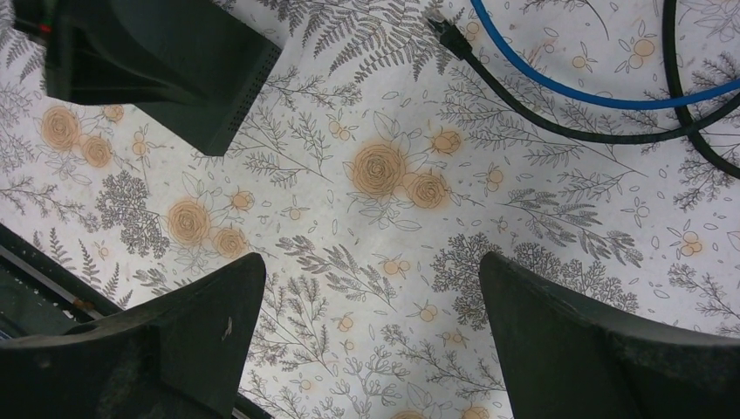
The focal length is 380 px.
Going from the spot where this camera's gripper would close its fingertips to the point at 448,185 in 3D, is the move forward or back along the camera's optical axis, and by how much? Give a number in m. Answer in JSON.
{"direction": "forward", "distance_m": 0.139}

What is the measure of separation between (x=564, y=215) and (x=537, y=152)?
0.165ft

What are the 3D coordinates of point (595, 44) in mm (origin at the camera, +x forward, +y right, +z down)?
(262, 156, -118)

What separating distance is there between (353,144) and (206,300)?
0.21 meters

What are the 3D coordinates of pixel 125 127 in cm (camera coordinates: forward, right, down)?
(32.5, -21.6, -7.6)

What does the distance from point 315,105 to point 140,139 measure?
0.16 meters

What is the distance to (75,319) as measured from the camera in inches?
13.92

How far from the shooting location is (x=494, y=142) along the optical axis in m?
0.28

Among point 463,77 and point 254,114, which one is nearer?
point 463,77

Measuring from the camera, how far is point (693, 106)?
10.08 inches

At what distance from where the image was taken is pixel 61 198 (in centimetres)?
34.3

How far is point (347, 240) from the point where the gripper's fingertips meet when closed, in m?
0.16

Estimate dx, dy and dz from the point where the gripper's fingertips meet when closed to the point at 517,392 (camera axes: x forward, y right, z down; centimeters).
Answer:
(-3.9, 4.3, 3.5)

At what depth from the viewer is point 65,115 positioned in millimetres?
333

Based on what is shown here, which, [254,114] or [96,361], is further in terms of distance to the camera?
[254,114]

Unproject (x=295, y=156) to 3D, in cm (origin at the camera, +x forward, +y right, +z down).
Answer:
(30.4, -6.3, -4.6)

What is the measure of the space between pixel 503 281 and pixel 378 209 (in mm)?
182

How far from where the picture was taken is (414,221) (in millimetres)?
295

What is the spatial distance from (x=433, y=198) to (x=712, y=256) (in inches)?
7.89

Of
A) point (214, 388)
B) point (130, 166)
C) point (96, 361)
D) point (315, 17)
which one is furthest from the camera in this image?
point (130, 166)

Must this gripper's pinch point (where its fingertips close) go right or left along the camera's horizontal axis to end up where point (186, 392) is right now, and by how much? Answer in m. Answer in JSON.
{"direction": "left", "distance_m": 0.043}

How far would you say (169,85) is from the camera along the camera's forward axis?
0.726 ft

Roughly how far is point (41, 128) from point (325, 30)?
276 mm

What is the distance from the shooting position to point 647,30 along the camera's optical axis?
0.838ft

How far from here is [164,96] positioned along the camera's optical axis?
241 mm

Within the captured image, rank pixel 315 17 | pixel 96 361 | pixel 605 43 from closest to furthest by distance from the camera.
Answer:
pixel 96 361 → pixel 605 43 → pixel 315 17

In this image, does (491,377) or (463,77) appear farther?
(491,377)
